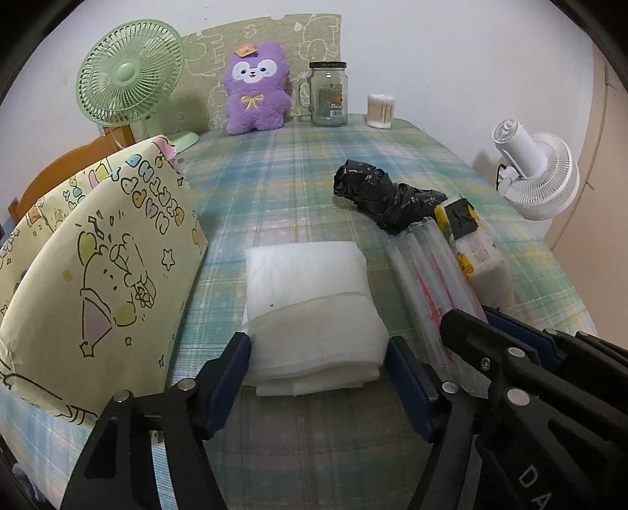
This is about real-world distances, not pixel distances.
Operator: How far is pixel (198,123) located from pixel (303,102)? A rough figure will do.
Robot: 27 centimeters
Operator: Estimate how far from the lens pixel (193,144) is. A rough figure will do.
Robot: 41 centimeters
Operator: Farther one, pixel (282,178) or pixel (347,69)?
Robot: pixel (347,69)
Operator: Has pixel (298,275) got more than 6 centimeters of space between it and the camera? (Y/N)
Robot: Y
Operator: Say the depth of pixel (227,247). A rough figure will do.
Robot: 18 centimeters
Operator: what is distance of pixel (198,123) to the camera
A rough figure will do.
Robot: 47 centimeters
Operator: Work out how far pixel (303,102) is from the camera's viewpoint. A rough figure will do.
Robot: 45 centimeters
